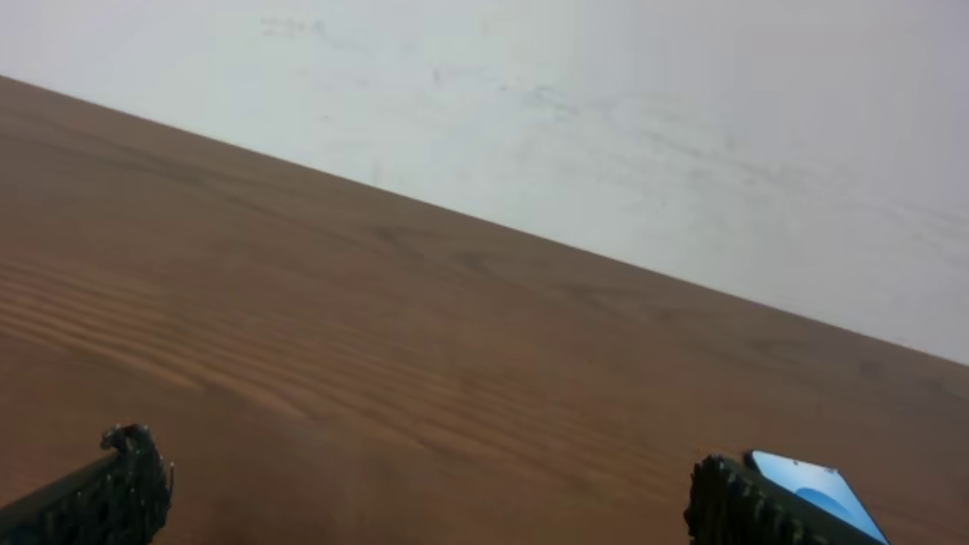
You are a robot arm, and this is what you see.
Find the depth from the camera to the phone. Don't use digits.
Thirty-eight centimetres.
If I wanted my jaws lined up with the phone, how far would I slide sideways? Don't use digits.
Twenty-seven centimetres right.
